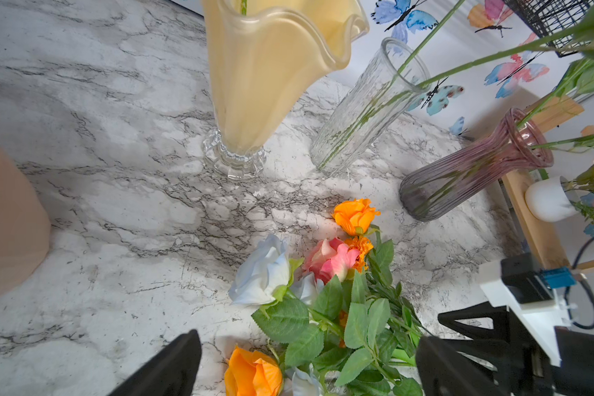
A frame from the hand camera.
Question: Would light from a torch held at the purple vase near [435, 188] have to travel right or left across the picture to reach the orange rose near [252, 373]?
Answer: Left

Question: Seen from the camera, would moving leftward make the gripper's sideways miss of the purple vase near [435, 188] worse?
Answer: Yes

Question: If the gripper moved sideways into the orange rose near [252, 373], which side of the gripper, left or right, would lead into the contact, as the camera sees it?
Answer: Left

